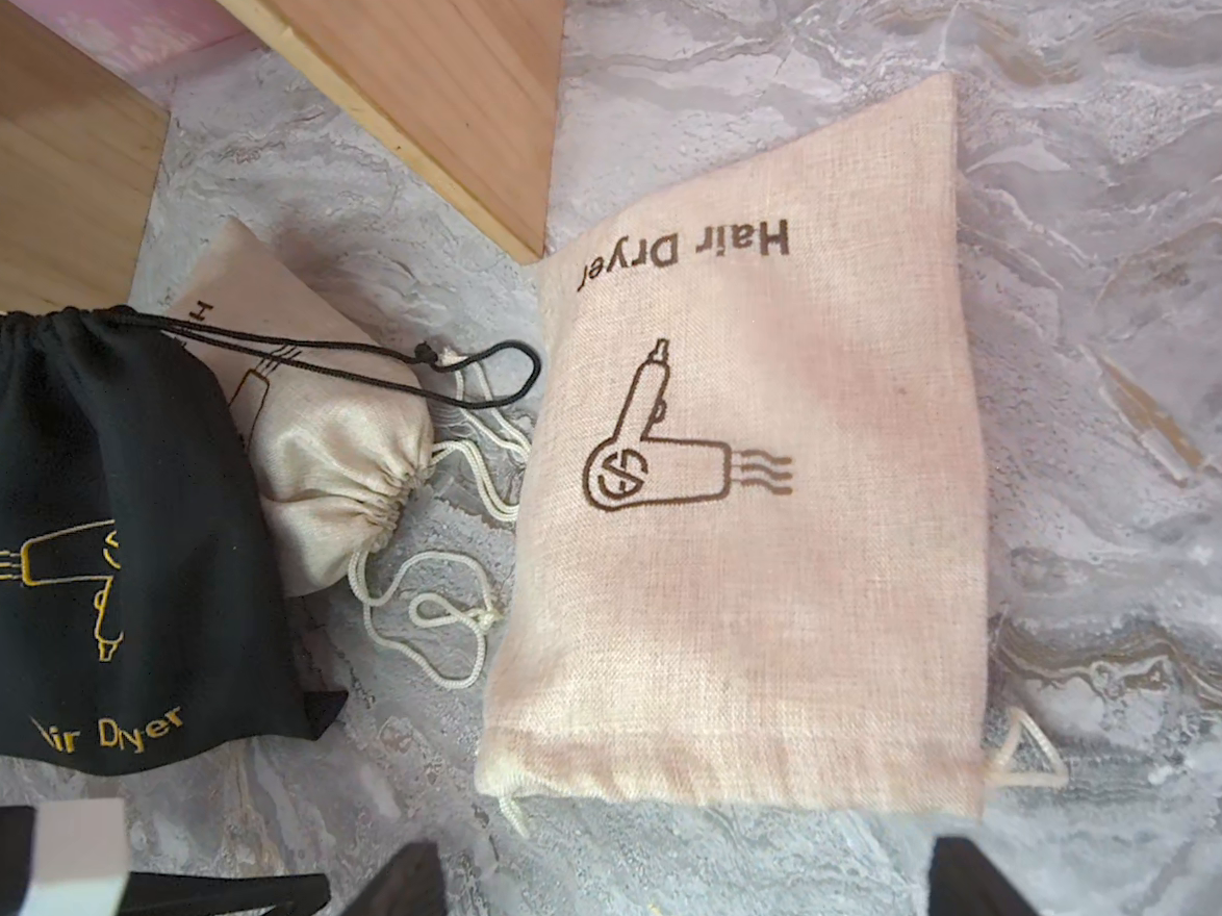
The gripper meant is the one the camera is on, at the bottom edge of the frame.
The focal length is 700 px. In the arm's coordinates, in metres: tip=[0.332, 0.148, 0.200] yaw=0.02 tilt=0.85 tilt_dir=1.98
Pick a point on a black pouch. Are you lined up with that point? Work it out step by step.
Black pouch: at (101, 561)
Spot straight below the gripper: (843, 797)
Offset right in the image ≈ -0.332 m
Offset up in the image ≈ 0.084 m
Image right, in the arm's axes = (cos(yaw), sin(yaw)) = (cos(0.02), sin(0.02)) = (1.000, 0.020)
Image up, in the arm's axes = (-sin(yaw), cos(yaw)) = (-0.020, 1.000)
Move = offset right · image right + offset up · image up = -0.332 · (1.000, 0.020) + 0.084 · (-0.020, 1.000) = (-0.334, 0.077) m
New position = tip + move = (0.332, 0.148) + (-0.334, 0.077) = (-0.002, 0.225) m
Distance to move = √((-0.334)² + 0.077²) = 0.343 m
Lined up (within 0.02 m)? 0.343 ≥ 0.02, so no
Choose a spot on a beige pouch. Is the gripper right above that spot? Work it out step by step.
Beige pouch: at (746, 639)
Spot straight below the gripper: (843, 797)
Offset right in the image ≈ -0.027 m
Offset up in the image ≈ 0.043 m
Image right, in the arm's axes = (cos(yaw), sin(yaw)) = (cos(0.02), sin(0.02)) = (1.000, 0.020)
Image up, in the arm's axes = (-sin(yaw), cos(yaw)) = (-0.020, 1.000)
Move = offset right · image right + offset up · image up = -0.027 · (1.000, 0.020) + 0.043 · (-0.020, 1.000) = (-0.028, 0.042) m
New position = tip + move = (0.332, 0.148) + (-0.028, 0.042) = (0.304, 0.190) m
Distance to move = √((-0.028)² + 0.042²) = 0.050 m
Lined up (within 0.02 m)? 0.050 ≥ 0.02, so no
